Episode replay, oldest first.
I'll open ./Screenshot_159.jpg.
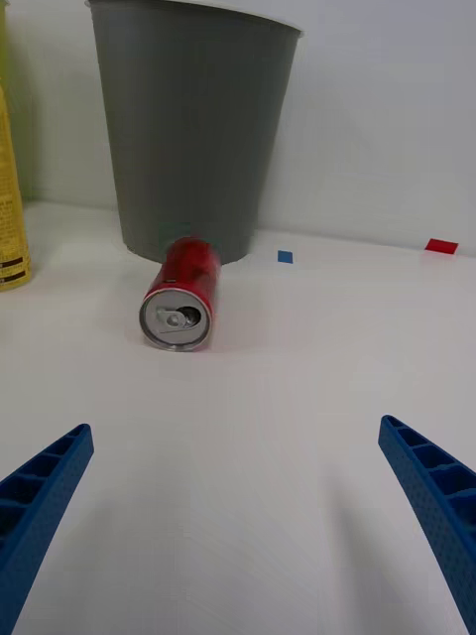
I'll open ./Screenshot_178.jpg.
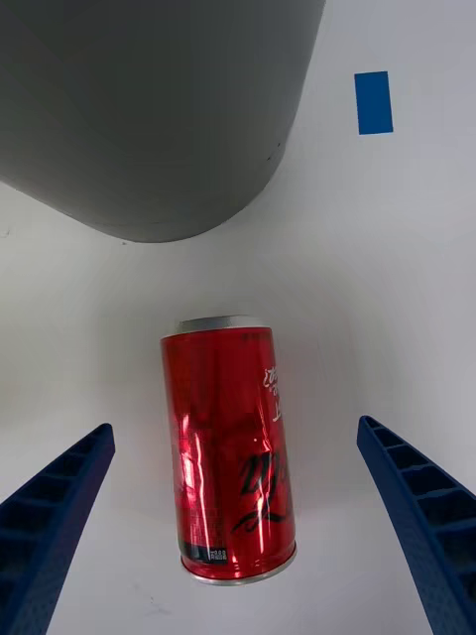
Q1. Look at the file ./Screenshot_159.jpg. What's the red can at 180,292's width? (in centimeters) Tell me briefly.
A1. Roughly 5 cm.

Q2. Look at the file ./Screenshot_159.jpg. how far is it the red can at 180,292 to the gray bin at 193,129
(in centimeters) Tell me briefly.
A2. approx 17 cm

